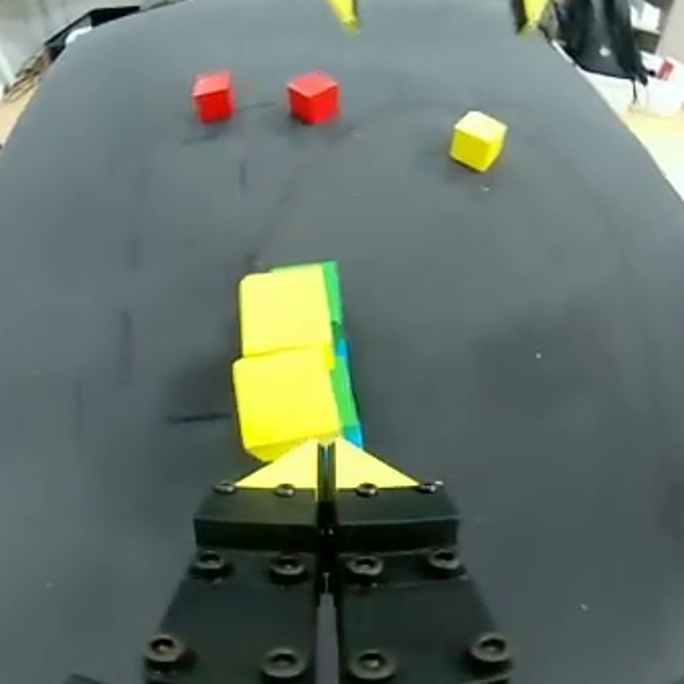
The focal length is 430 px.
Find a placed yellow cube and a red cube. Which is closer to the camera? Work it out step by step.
Placed yellow cube: pixel (286, 314), depth ≈ 14.9 cm
Red cube: pixel (312, 92), depth ≈ 32.0 cm
Compare the depths: 14.9 < 32.0
Closer to the camera: placed yellow cube
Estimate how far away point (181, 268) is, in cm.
27.3
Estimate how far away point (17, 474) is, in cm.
19.7
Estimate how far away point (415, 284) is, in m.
0.256
